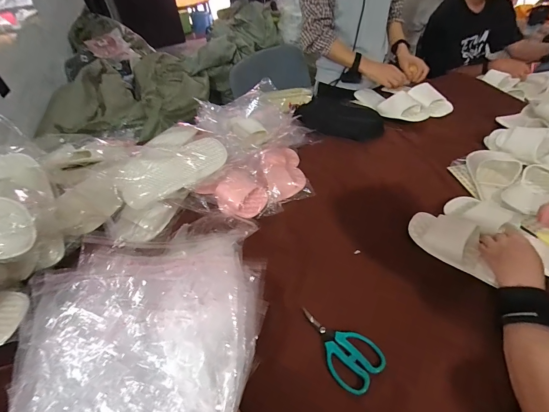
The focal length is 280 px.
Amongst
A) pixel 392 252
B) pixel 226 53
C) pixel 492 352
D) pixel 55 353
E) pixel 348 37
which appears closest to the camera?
pixel 55 353

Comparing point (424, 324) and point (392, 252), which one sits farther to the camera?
point (392, 252)

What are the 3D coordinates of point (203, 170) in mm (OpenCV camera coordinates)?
(-165, -82, 658)

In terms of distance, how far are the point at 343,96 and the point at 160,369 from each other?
105.7 cm

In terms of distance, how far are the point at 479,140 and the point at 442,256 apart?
479mm

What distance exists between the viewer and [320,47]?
3.215 feet

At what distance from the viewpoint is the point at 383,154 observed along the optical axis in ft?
2.867

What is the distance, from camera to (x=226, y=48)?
6.539 feet

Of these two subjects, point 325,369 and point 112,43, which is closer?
point 325,369

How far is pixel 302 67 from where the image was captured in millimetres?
1789

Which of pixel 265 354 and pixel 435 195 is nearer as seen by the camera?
pixel 265 354

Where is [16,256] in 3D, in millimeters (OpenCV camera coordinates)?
(-416, 82, 457)

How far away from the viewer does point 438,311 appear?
0.491 metres

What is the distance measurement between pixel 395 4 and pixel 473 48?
0.750 meters

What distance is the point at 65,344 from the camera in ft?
1.276

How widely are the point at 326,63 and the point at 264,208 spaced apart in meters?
0.696

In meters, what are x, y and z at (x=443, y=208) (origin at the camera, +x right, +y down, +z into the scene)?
(0.391, 0.006, 0.653)

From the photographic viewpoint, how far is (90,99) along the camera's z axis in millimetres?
1580

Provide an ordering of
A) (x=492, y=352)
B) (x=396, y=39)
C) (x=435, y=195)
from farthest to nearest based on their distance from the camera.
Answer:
1. (x=396, y=39)
2. (x=435, y=195)
3. (x=492, y=352)

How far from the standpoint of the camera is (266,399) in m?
0.440

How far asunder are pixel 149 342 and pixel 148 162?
0.377 meters

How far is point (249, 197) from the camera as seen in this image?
0.689 metres

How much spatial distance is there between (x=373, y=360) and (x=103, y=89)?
1990 millimetres
